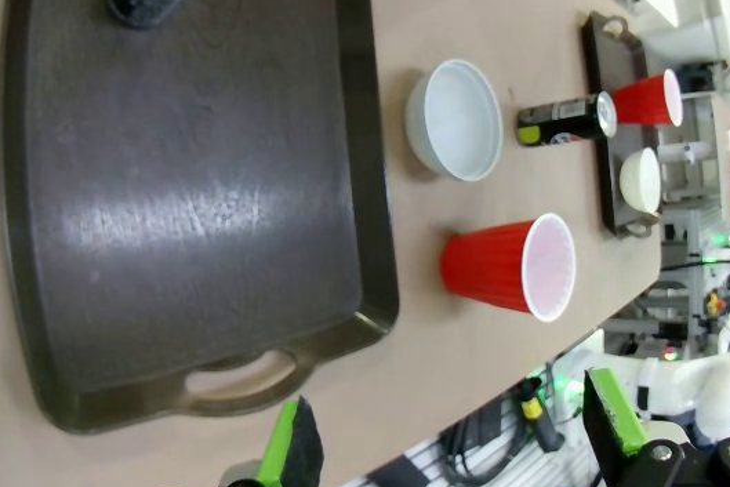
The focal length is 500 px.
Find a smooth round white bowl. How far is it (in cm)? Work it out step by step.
Position in the image: (453, 116)
Endpoints: (454, 60), (454, 177)
Span in the image = 177 − 60 = 117 px
Actual span ≈ 11.4 cm
Distance from the camera = focal length × actual span / span in the image = 500 × 11.4 / 117 = 48.7 cm
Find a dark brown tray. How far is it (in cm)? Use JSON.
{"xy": [196, 196], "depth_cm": 31.5}
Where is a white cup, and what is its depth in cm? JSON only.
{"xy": [640, 171], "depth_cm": 82.2}
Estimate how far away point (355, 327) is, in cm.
40.1
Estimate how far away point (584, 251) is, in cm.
74.4
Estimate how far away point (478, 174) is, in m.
0.474
